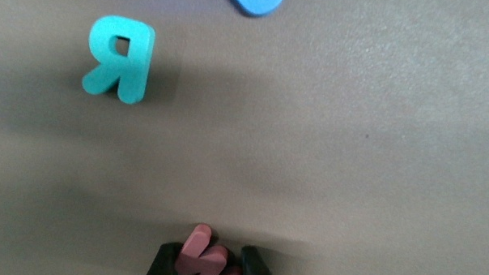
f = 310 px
**fingers to the small red foam letter how far**
2.0cm

